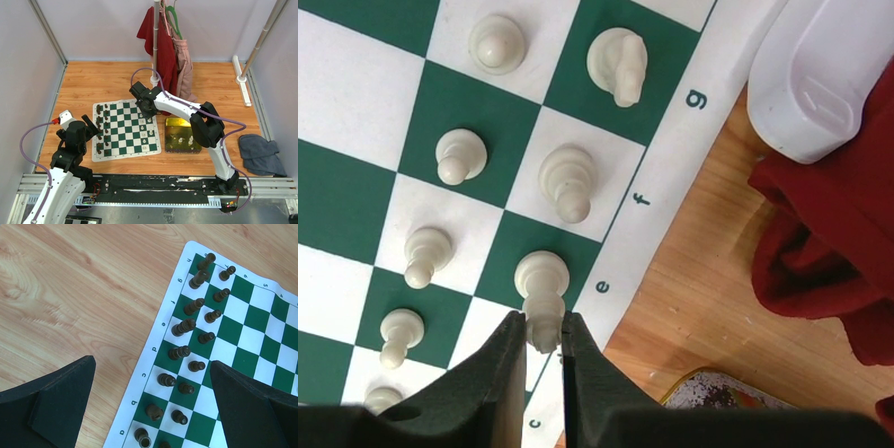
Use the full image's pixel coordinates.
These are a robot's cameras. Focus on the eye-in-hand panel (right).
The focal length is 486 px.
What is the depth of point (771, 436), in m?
0.032
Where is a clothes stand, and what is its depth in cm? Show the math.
Pixel: (823, 70)
Edges: (775, 19), (876, 81)
Size in pixels = sqrt((876 - 775)^2 + (81 - 19)^2) = 119 px
True size: about 3.4 cm
Distance from the camera = focal length * true size / size in pixels = 486 * 3.4 / 119 = 13.9 cm
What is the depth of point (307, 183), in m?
0.158
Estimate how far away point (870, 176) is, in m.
0.128
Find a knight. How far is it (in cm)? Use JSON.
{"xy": [618, 63], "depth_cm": 13.0}
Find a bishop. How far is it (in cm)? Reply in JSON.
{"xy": [569, 178], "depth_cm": 15.3}
